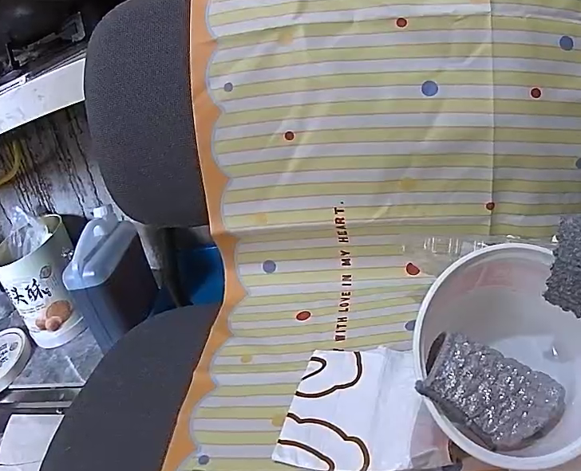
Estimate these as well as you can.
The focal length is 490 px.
| point <175, 16> ↔ point <370, 385> distance (millimeters) | 419 |
| point <405, 339> ↔ point <71, 60> distance (millimeters) | 560 |
| point <364, 393> ↔ point <322, 371> distance (millimeters) | 50 |
